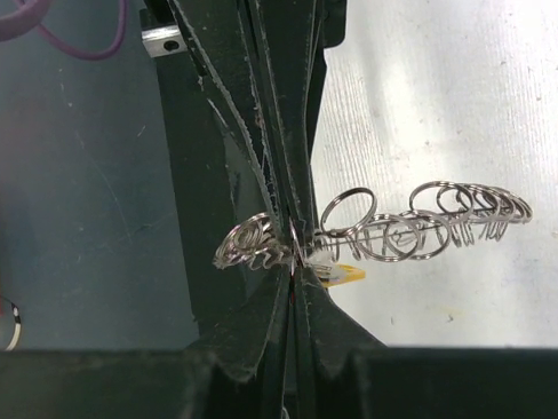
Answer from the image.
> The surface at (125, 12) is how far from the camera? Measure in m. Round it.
Seen from the camera, the surface at (125, 12) lies at a depth of 0.51 meters.
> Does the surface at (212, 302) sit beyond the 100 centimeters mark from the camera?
No
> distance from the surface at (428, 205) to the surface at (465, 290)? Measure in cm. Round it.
The 3D distance between the surface at (428, 205) and the surface at (465, 290) comes to 8 centimeters.
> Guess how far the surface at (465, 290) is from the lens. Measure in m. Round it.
In this image, the depth of the surface at (465, 290) is roughly 0.37 meters.
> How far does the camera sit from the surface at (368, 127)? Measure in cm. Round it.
The surface at (368, 127) appears at a camera distance of 40 centimeters.
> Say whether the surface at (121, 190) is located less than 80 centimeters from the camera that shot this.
Yes
